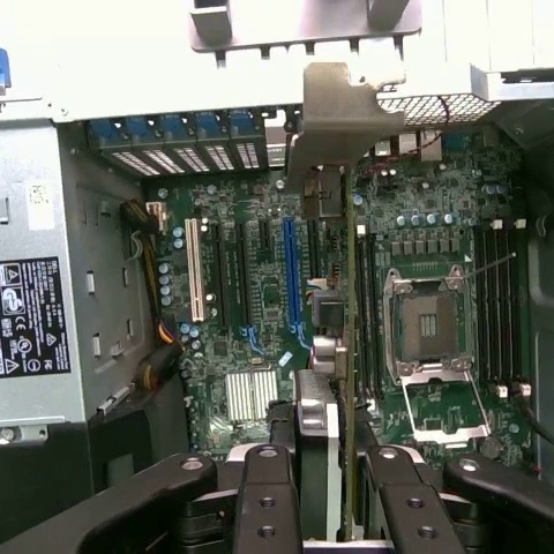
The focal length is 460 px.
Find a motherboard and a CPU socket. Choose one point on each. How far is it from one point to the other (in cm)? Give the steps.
Motherboard: at (440, 329), depth ≈ 39.7 cm
CPU socket: at (420, 306), depth ≈ 39.5 cm
Offset across the image ≈ 2.7 cm
Depth offset = 39.7 - 39.5 = 0.2 cm
Straight-line distance = sqrt(offset across the image^2 + depth offset^2) = sqrt(2.7^2 + 0.2^2) = 2.7 cm
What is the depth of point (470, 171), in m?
0.393
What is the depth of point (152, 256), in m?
0.375
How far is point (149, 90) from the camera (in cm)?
23.6
